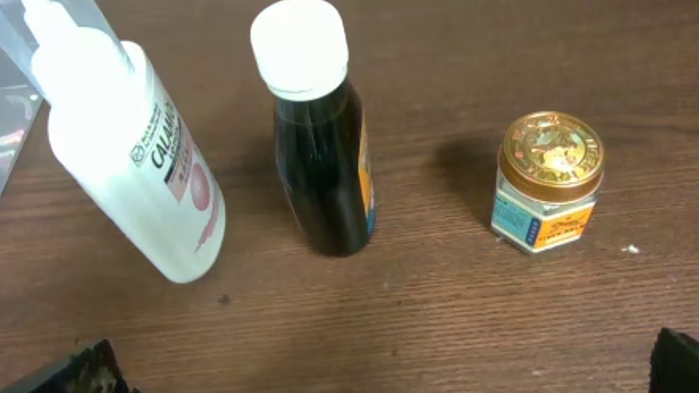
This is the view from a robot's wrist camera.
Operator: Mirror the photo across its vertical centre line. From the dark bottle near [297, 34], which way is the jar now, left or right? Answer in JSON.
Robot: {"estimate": "left"}
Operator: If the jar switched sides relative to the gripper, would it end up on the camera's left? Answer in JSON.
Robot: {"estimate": "yes"}
